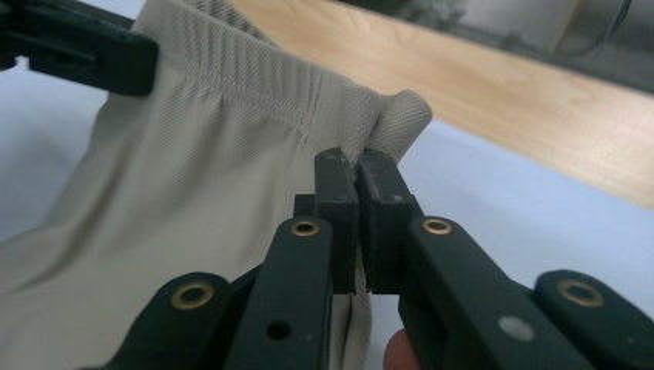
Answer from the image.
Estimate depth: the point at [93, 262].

The point at [93, 262] lies at roughly 0.145 m from the camera.

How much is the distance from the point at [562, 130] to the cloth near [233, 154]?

In the real scene, the point at [562, 130] and the cloth near [233, 154] are separated by 0.186 m, point to point.

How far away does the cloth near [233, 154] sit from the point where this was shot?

From where the picture was taken, the cloth near [233, 154] is about 0.141 m away.

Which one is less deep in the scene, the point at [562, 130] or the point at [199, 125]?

When the point at [562, 130] and the point at [199, 125] are compared by distance to the camera, the closer is the point at [199, 125].

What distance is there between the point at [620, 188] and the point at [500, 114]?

The Euclidean distance from the point at [620, 188] to the point at [500, 114] measures 0.072 m.

